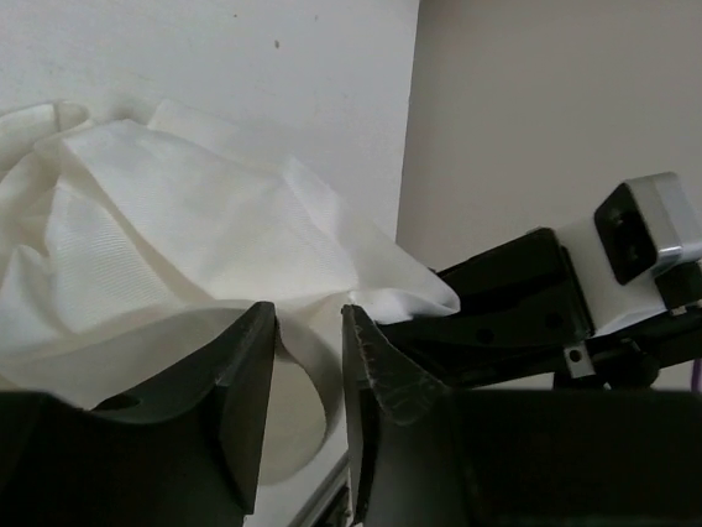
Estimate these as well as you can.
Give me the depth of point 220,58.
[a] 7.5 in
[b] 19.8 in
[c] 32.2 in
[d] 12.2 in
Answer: [d] 12.2 in
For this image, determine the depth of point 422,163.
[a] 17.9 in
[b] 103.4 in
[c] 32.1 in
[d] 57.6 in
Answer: [c] 32.1 in
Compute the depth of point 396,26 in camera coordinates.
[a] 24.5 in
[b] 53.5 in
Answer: [a] 24.5 in
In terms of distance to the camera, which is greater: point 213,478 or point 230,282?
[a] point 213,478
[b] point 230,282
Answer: [b] point 230,282
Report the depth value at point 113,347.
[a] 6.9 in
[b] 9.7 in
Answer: [a] 6.9 in
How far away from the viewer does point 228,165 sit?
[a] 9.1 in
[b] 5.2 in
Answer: [a] 9.1 in
